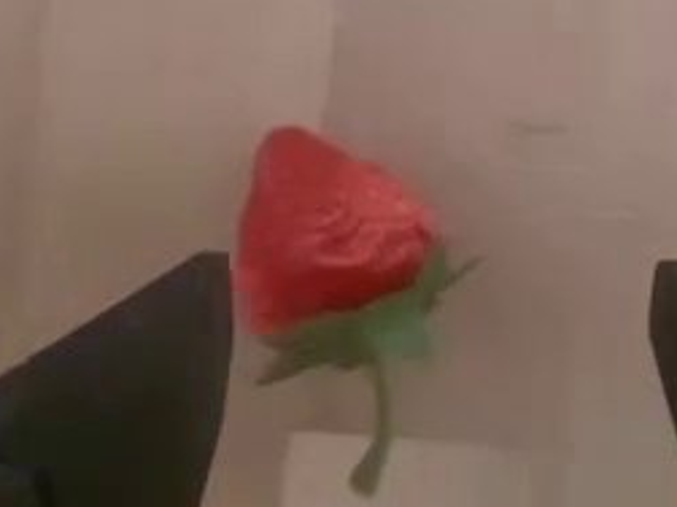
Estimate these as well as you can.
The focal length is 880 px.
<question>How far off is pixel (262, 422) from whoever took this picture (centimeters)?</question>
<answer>~15.5 cm</answer>
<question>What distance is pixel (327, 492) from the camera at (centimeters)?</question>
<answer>~15.8 cm</answer>
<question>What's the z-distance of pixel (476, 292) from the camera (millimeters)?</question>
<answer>~154 mm</answer>
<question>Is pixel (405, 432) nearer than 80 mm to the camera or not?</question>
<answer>no</answer>
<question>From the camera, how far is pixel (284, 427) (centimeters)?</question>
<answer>~15.5 cm</answer>
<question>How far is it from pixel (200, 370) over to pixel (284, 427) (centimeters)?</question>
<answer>~6.6 cm</answer>
